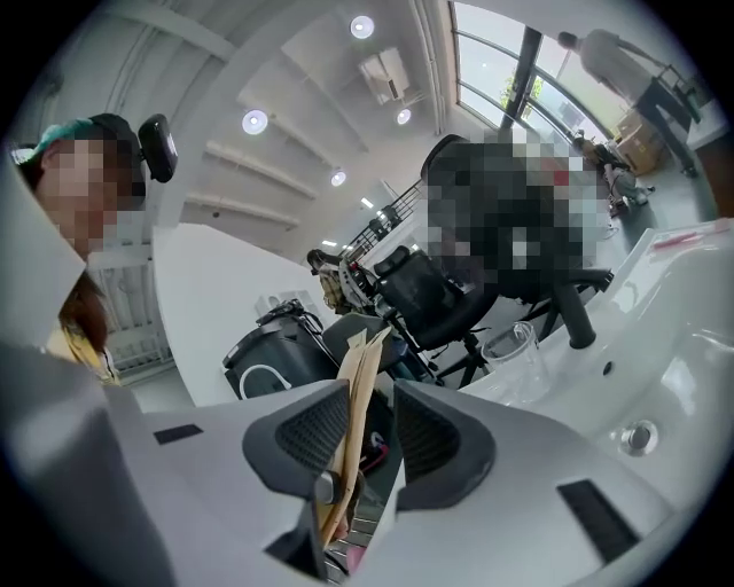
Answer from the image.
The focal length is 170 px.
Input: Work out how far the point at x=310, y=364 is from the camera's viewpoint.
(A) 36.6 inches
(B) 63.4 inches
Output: A
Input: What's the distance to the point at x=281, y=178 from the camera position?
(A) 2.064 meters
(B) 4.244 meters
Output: B
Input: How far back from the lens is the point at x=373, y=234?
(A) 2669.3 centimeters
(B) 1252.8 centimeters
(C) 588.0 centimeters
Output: C
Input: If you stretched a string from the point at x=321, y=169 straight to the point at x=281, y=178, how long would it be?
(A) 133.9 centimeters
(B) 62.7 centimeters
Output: A
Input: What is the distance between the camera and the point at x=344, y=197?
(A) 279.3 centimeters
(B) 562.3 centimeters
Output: B
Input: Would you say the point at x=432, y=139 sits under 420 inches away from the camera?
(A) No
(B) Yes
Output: B
